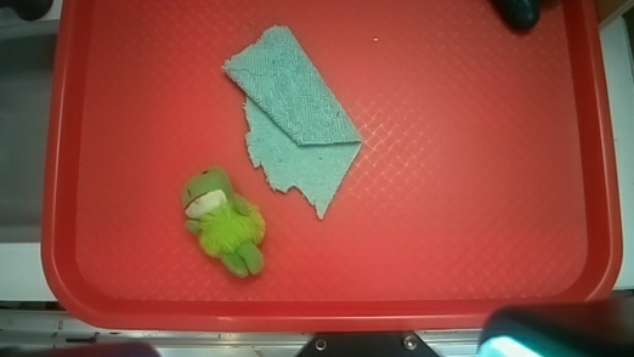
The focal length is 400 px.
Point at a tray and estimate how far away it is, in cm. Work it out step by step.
Position in the image: (485, 153)
Edge pixels: (50, 129), (611, 129)
Apparent span = 611 - 50 = 561 px
Actual span ≈ 40.5 cm
Distance = focal length · actual span / apparent span = 400 · 40.5 / 561 = 28.9 cm
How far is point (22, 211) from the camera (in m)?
0.29
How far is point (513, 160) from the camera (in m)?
0.29
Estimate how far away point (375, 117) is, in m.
0.29
